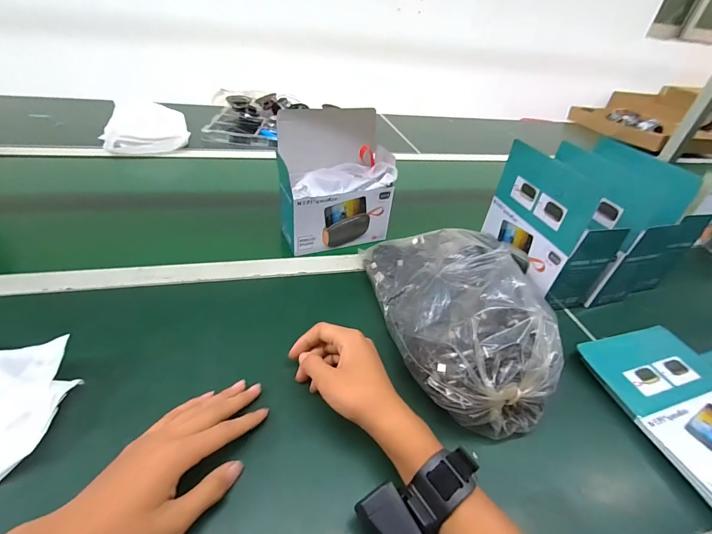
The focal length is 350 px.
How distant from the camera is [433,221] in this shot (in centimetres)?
71.5

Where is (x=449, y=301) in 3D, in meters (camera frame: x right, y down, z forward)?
(0.103, 0.038, 0.387)

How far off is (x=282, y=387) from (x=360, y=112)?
1.441ft

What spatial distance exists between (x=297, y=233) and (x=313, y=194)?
2.63 inches

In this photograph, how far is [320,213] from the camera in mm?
542

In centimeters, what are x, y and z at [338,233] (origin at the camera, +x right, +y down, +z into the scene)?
(-2.9, -5.7, 59.2)

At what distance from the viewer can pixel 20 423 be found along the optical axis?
309 mm

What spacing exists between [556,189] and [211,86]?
213.8 centimetres

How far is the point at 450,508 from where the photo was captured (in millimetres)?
263

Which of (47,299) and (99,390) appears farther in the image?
(47,299)

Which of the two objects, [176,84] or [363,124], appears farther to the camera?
[176,84]

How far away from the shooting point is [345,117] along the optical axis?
22.56 inches

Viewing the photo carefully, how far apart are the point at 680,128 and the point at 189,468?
163.2 centimetres

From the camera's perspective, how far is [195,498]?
279 mm

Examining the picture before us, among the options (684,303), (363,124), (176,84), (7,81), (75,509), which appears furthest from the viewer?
(176,84)

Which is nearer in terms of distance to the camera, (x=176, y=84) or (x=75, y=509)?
(x=75, y=509)

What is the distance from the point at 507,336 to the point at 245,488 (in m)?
0.272

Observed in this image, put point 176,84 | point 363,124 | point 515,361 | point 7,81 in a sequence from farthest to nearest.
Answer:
point 176,84
point 7,81
point 363,124
point 515,361

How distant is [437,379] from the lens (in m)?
0.361

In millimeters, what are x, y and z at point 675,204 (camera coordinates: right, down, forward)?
(423, -83, 467)

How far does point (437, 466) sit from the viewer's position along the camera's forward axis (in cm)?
28.2

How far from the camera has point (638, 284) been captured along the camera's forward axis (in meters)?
0.559

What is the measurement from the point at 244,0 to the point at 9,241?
196.0 cm
